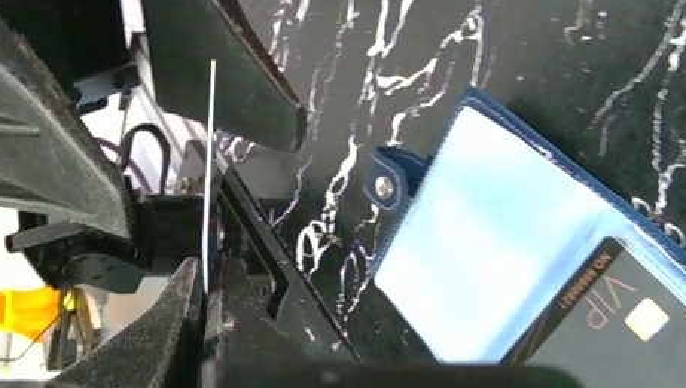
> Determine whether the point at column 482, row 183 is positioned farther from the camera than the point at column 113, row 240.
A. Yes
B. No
B
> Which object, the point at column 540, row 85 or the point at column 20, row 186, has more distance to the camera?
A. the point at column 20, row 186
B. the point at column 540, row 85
B
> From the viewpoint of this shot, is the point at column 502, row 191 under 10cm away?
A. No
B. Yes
A
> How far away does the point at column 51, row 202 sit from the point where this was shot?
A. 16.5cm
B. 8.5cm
A
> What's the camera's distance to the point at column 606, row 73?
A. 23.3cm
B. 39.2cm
A
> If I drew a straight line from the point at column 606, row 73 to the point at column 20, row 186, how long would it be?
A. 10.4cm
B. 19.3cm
B
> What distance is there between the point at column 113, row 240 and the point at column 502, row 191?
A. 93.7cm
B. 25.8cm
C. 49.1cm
B
